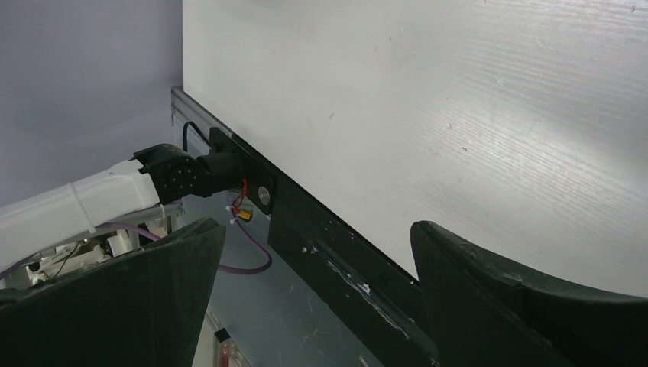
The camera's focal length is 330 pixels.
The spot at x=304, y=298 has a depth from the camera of 50 cm.
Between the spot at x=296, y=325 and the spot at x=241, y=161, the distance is 28 cm.
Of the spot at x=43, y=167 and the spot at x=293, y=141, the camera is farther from the spot at x=43, y=167.
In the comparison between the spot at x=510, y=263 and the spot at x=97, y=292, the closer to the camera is the spot at x=97, y=292.
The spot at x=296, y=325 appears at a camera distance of 54 cm.
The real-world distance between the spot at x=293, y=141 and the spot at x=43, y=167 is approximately 53 cm.
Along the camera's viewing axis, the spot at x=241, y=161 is 53 cm out.
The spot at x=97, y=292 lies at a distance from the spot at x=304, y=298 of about 46 cm.
